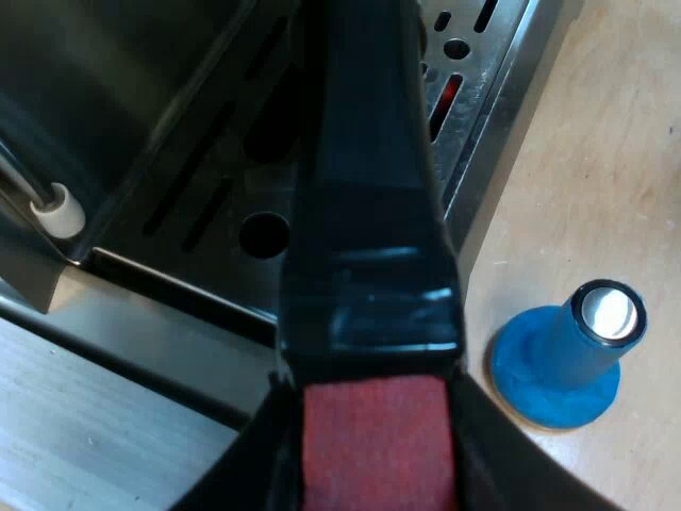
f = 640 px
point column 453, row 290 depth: 9 cm
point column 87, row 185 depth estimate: 23 cm
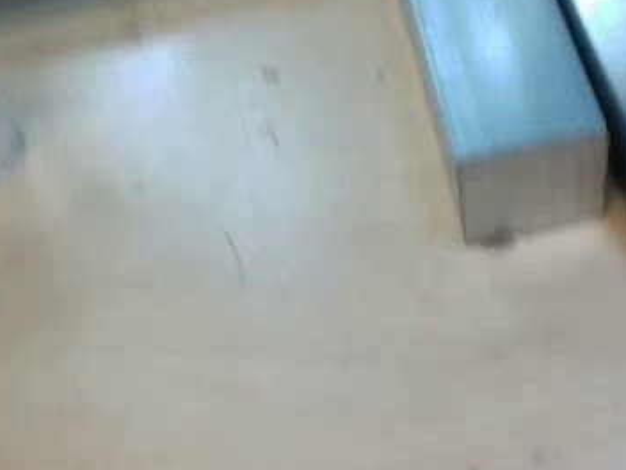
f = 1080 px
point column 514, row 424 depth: 35 cm
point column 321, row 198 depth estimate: 42 cm
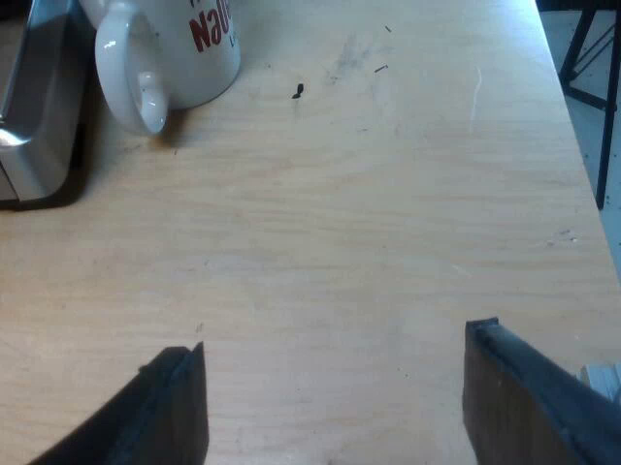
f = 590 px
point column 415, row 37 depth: 40 cm
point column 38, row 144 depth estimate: 31 cm
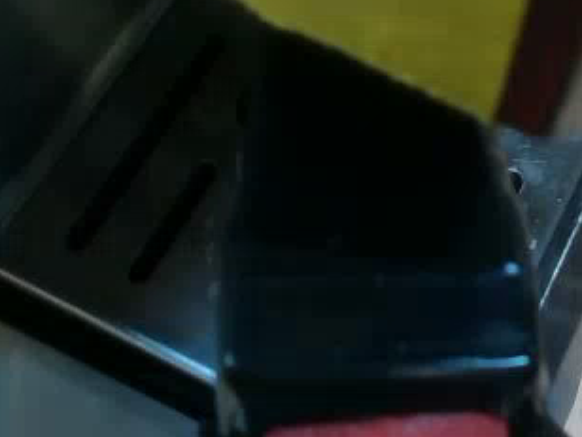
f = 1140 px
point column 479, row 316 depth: 9 cm
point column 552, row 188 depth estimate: 27 cm
